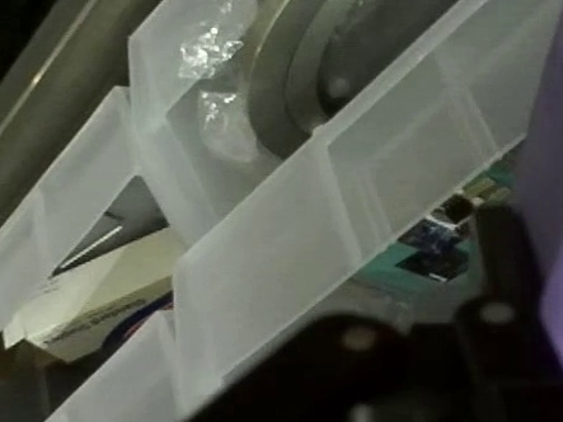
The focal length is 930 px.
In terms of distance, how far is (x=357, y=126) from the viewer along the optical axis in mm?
284

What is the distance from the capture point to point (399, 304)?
382mm

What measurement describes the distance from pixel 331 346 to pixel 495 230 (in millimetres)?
48

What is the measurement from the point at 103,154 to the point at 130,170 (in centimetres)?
2.8

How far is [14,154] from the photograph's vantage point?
484 mm

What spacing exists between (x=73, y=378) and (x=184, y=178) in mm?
247

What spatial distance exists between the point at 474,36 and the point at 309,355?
160 mm

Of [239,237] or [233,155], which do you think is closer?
[239,237]

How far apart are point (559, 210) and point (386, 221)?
0.13 metres

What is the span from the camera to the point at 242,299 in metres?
0.31

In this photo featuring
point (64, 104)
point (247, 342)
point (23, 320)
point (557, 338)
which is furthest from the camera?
point (23, 320)

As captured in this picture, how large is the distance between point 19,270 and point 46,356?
4.51 inches

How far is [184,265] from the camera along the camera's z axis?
34.0 centimetres

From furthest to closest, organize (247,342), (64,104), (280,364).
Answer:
(64,104), (247,342), (280,364)

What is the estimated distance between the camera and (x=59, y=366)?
0.58m

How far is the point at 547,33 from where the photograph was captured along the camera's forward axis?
23.3 centimetres

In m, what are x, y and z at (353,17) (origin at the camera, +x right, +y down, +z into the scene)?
(0.024, -0.065, 0.307)

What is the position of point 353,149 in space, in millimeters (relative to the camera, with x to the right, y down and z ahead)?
(22, -19, 283)

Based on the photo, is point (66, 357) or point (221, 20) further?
point (66, 357)

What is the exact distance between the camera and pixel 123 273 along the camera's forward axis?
1.740ft

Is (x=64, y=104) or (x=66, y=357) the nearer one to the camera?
(x=64, y=104)

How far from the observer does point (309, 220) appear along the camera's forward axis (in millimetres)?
292

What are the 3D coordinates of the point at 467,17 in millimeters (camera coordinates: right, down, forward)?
(52, -55, 256)
